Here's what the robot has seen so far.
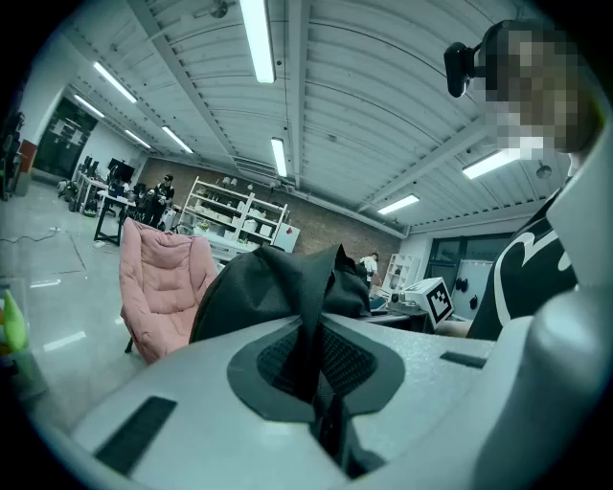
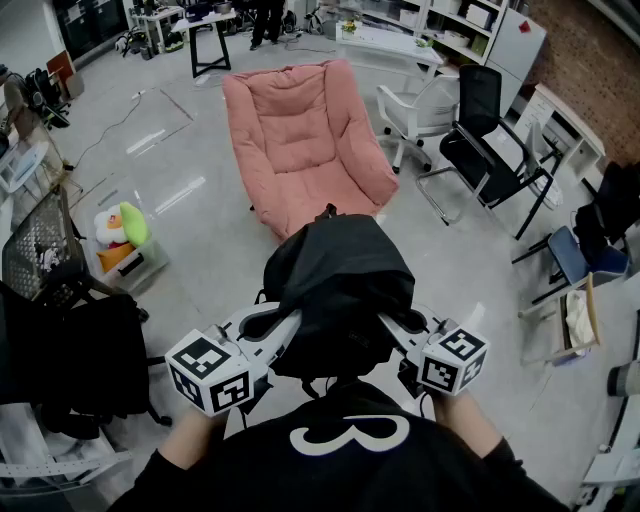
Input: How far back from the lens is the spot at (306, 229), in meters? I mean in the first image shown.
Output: around 4.45 meters
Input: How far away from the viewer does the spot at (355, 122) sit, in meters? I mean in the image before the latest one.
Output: around 1.66 meters
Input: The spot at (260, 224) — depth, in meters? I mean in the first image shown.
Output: around 3.92 meters
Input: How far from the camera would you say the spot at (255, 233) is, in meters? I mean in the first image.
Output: around 3.79 meters
